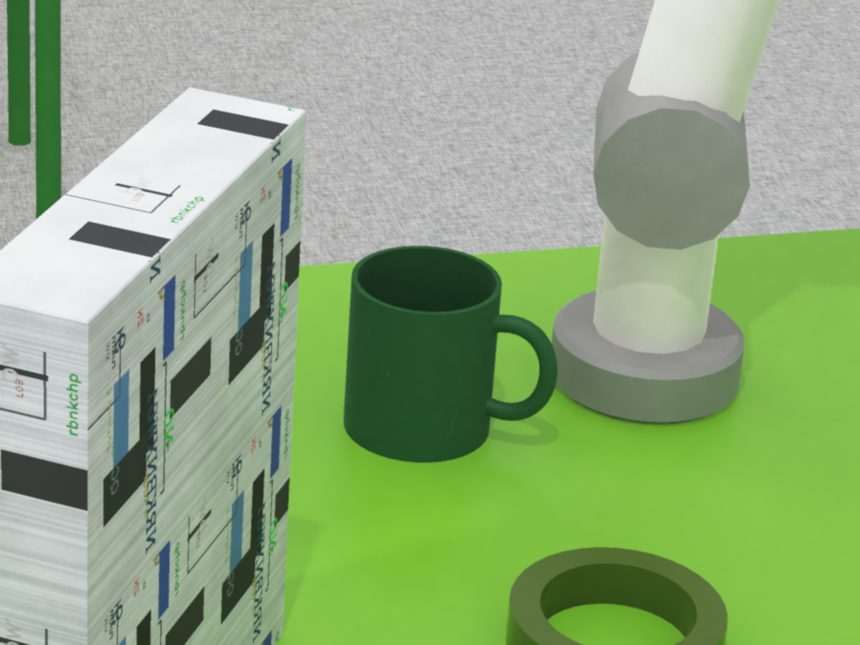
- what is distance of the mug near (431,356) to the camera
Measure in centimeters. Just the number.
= 138
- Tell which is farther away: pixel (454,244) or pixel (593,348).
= pixel (454,244)
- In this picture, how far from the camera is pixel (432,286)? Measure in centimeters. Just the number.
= 145
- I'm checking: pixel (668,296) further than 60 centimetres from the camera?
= Yes
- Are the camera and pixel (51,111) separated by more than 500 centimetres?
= No
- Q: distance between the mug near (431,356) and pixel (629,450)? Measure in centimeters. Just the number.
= 13
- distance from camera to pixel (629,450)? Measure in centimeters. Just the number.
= 144
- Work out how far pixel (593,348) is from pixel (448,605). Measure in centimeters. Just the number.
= 23
